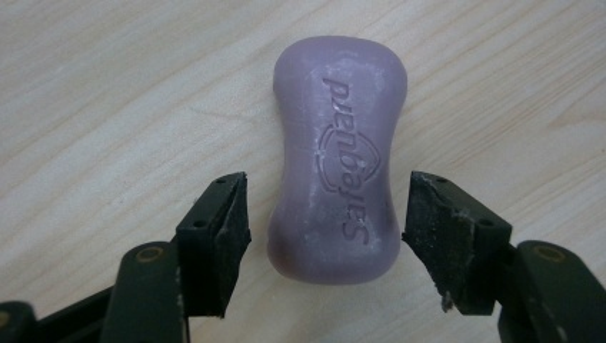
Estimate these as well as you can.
Determine the distance from the spot at (360, 293) to the soap bar at pixel (336, 153). Measure in centimetres. Use a full sentence.
=> The distance separating the spot at (360, 293) and the soap bar at pixel (336, 153) is roughly 7.1 centimetres.
Determine the distance from the spot at (30, 206) to the spot at (386, 69). Measure in centimetres. Use a full sentence.
=> The distance separating the spot at (30, 206) and the spot at (386, 69) is roughly 15.0 centimetres.
Determine the distance from the spot at (435, 13) to the spot at (97, 289). Measure in centimetres. Use a full sentence.
=> The distance separating the spot at (435, 13) and the spot at (97, 289) is roughly 19.1 centimetres.
Determine the distance from the spot at (546, 87) to the spot at (339, 199). Measure in centimetres. Use a full sentence.
=> The distance separating the spot at (546, 87) and the spot at (339, 199) is roughly 12.2 centimetres.
Depth of the soap bar at pixel (336, 153) from the viewer? Measure in centimetres. Use a full sentence.
=> The depth of the soap bar at pixel (336, 153) is 10.7 centimetres.
Given 30 centimetres, is the spot at (360, 293) nearer the camera than that?
=> yes
Camera distance of the spot at (435, 13)? Measure in centimetres. Use a full sentence.
=> The camera is separated from the spot at (435, 13) by 14.1 centimetres.
How far away does the spot at (546, 87) sit from the point where this was shot? Measure in centimetres. Use a full sentence.
=> The estimated depth of the spot at (546, 87) from the camera is 14.7 centimetres.
